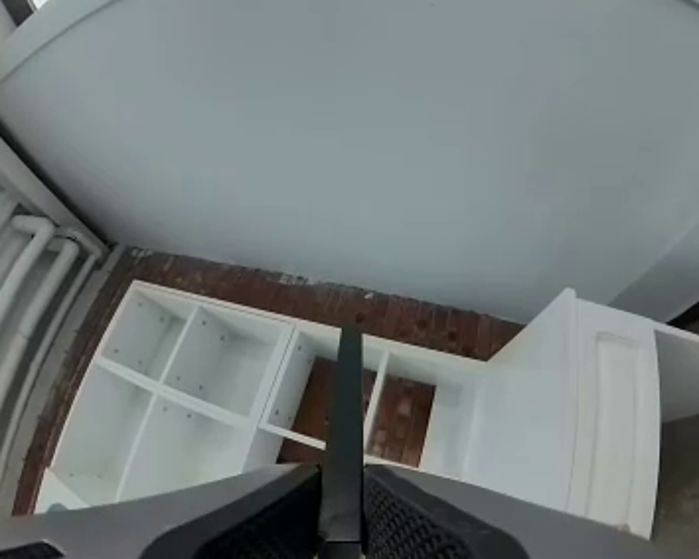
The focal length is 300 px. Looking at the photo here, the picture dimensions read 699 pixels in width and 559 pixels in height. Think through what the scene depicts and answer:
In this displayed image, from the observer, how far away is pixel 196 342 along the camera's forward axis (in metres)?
0.864

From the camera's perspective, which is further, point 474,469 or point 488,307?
point 488,307

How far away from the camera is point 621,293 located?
0.754 metres

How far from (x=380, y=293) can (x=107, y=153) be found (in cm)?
116.3

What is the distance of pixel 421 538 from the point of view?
6.0cm

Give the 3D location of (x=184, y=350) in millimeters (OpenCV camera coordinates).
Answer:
(-502, 206, 816)

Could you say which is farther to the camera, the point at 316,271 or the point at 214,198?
the point at 316,271

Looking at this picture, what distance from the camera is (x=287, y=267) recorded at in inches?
48.85

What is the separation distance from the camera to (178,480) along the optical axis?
2.548 feet

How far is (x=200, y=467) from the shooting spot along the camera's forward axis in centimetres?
80.4

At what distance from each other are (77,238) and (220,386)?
1091mm

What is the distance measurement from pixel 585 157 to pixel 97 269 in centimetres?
215.4

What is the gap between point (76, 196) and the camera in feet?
3.882

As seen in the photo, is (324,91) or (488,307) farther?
(488,307)

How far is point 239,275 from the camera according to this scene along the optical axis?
4.287ft

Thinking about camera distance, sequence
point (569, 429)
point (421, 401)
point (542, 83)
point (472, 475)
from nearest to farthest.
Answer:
1. point (569, 429)
2. point (542, 83)
3. point (472, 475)
4. point (421, 401)

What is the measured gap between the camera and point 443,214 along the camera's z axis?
774 mm

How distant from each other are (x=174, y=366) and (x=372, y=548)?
0.889 m

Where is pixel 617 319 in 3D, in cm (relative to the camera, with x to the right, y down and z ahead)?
(40.6, 4.7, 36.3)

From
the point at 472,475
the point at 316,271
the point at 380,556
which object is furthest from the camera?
the point at 316,271

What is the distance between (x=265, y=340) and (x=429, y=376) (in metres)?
0.549

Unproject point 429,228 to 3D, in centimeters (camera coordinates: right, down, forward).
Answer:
(22.4, -14.7, 82.8)

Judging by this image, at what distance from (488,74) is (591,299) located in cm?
77.9
